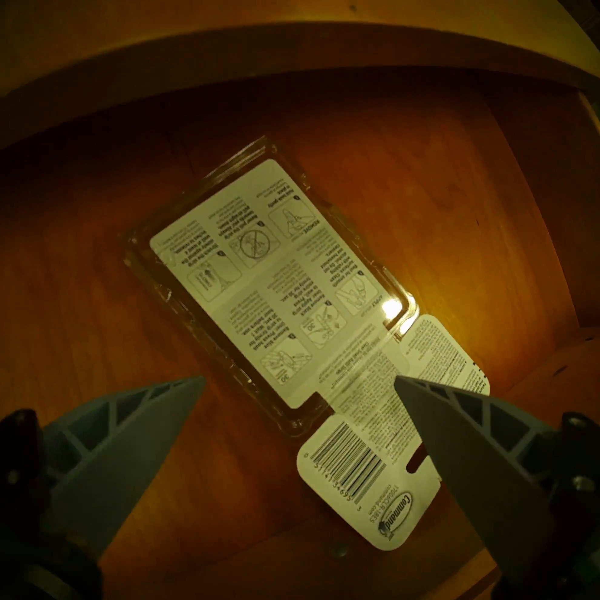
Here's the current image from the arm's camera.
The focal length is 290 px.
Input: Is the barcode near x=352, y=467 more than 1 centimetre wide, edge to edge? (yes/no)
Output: yes
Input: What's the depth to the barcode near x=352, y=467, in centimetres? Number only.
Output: 11.7
